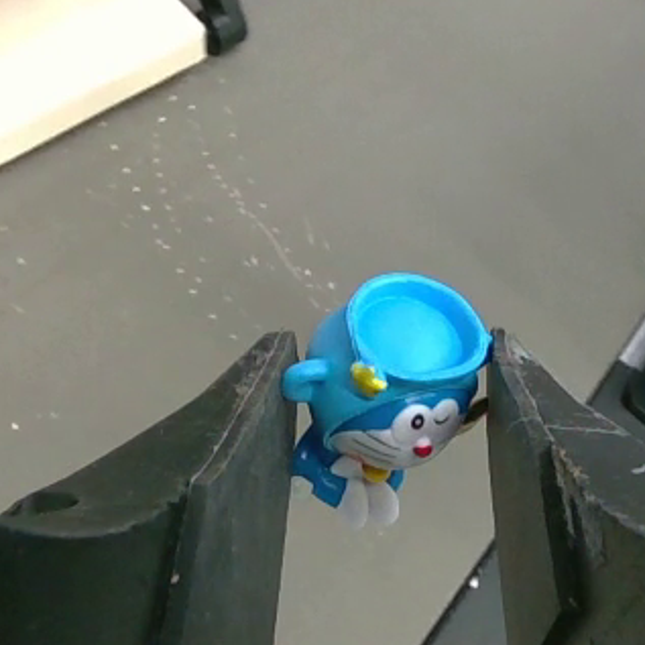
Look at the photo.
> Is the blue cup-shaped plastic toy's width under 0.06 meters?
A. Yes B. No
A
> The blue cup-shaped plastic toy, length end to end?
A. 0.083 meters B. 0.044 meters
B
